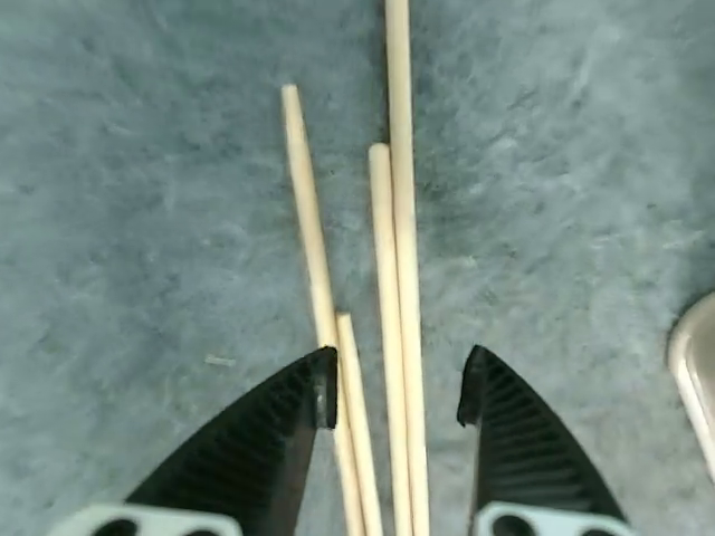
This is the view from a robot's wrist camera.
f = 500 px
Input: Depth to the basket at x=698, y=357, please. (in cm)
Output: 14.8 cm
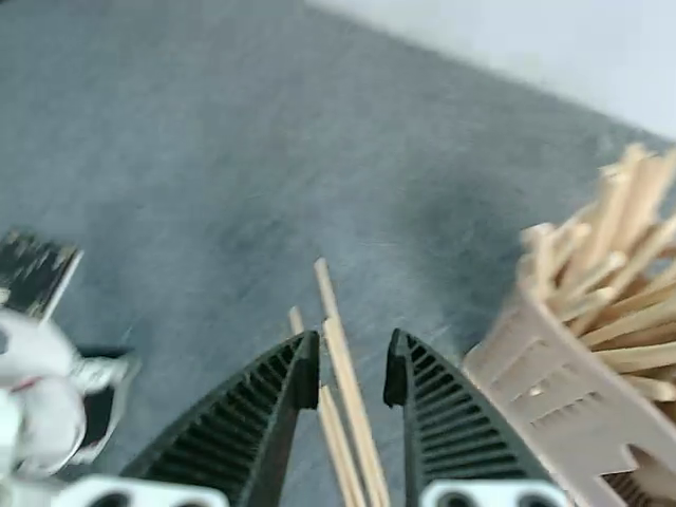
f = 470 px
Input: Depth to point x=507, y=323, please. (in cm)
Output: 24.3 cm
